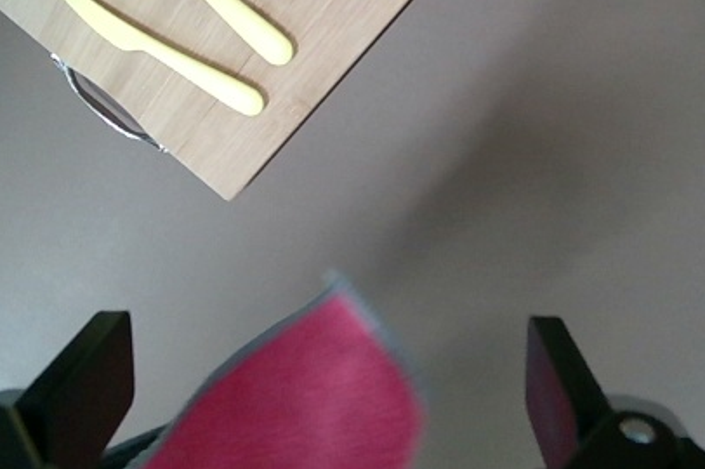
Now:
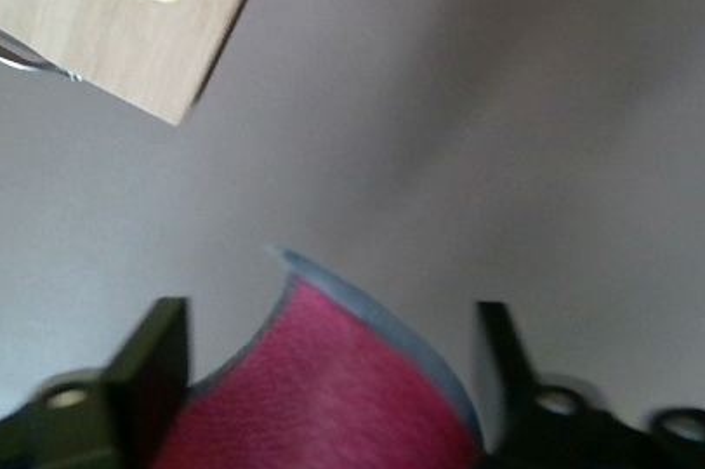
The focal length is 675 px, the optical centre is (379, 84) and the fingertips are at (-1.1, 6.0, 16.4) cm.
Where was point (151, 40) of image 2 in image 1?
[228, 138]
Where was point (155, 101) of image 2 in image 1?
[217, 180]
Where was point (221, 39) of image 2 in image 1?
[278, 147]
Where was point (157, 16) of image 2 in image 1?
[237, 122]
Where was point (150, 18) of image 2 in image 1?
[231, 122]
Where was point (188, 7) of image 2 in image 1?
[261, 122]
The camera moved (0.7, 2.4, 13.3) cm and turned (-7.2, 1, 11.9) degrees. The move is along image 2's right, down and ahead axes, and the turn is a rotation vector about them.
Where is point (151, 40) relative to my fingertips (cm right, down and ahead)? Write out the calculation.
In image 1: (228, 138)
Lens distortion: small
Corrected for the turn = (228, 138) rotated by (7.2, -1, -11.9) degrees = (222, 85)
Shift in x = 222 - 151 = 71 px
Pixels from centre = 222 - 379 = -157 px
Depth = (focal length × move right - pixels from centre × move ahead) / shift = (675 × 0.7 - (-157) × 13.3) / 71 = (472.5 - (-2088.1)) / 71 = 2560.6 / 71 = 36.1 cm
Right of the camera = (x - centre x) × depth / focal length = (151 - 379) × 36.1 / 675 = -12.2 cm
Down from the camera = (y - centre y) × depth / focal length = (40 - 84) × 36.1 / 675 = -2.4 cm
From the fingertips = (right, down, depth) - fingertips = (-12.2, -2.4, 36.1) - (-1.1, 6.0, 16.4) = (-11.1, -8.4, 19.7) cm
Would the fingertips close on that exact spot? no
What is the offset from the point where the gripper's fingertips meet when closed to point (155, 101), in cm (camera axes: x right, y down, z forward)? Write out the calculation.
In image 1: (217, 180)
Lens distortion: small
Corrected for the turn = (217, 180) rotated by (7.2, -1, -11.9) degrees = (221, 128)
Shift in x = 221 - 155 = 66 px
Pixels from centre = 221 - 379 = -158 px
Depth = (focal length × move right - pixels from centre × move ahead) / shift = (675 × 0.7 - (-158) × 13.3) / 66 = (472.5 - (-2101.4)) / 66 = 2573.9 / 66 = 39.0 cm
Right of the camera = (x - centre x) × depth / focal length = (155 - 379) × 39.0 / 675 = -12.9 cm
Down from the camera = (y - centre y) × depth / focal length = (101 - 84) × 39.0 / 675 = 1.0 cm
From the fingertips = (right, down, depth) - fingertips = (-12.9, 1.0, 39.0) - (-1.1, 6.0, 16.4) = (-11.8, -5.0, 22.6) cm
Would the fingertips close on that exact spot? no
